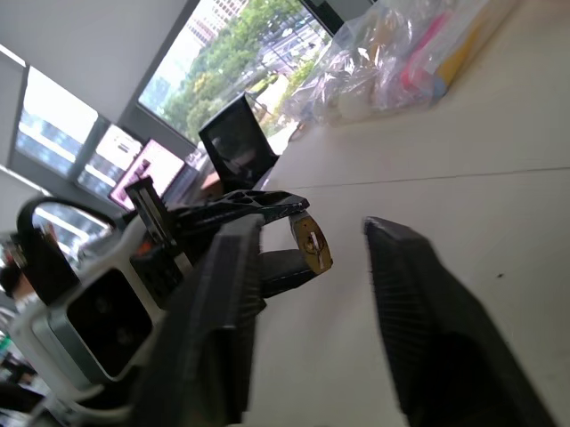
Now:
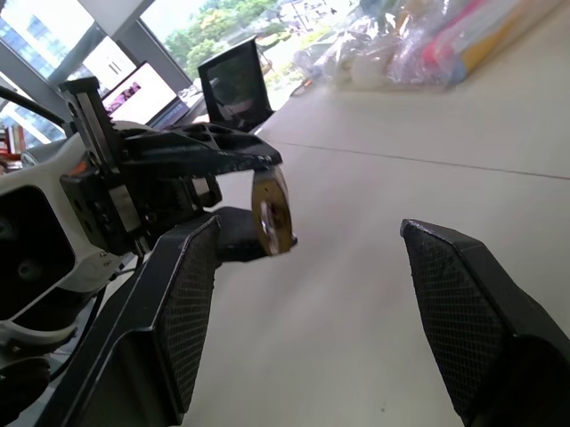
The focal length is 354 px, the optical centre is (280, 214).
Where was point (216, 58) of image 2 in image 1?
[214, 120]
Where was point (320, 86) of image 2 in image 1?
[314, 127]
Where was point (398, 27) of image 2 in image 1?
[372, 58]
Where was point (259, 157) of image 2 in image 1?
moved
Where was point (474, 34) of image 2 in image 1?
[442, 52]
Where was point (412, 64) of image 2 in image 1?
[393, 90]
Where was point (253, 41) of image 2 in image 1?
[243, 97]
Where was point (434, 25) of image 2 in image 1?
[404, 50]
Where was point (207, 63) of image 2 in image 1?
[207, 126]
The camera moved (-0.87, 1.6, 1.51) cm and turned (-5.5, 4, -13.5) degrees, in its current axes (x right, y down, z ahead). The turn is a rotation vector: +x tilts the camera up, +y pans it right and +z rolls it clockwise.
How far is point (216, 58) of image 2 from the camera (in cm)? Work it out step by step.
Same point in image 1: (214, 120)
Lens distortion: small
With the camera's turn undone = (214, 120) rotated by (5.5, -4, 13.5) degrees = (215, 65)
Disparity in y = 65 − 58 = 7 px, too small to triangulate
Depth ≈ 107.0 cm
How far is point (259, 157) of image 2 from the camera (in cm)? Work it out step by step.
Same point in image 1: it moved, so can't triangulate
Depth ≈ 10.6 cm
